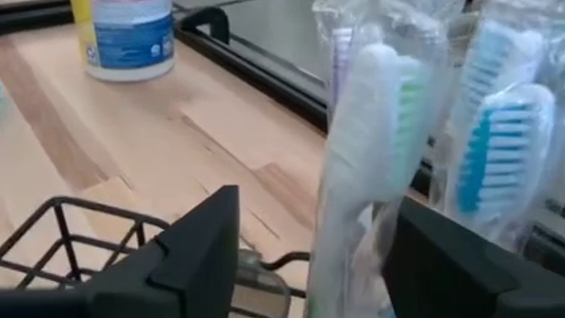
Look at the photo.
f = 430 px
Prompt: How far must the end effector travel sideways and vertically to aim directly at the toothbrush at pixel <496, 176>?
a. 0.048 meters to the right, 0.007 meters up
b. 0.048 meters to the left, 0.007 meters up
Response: a.

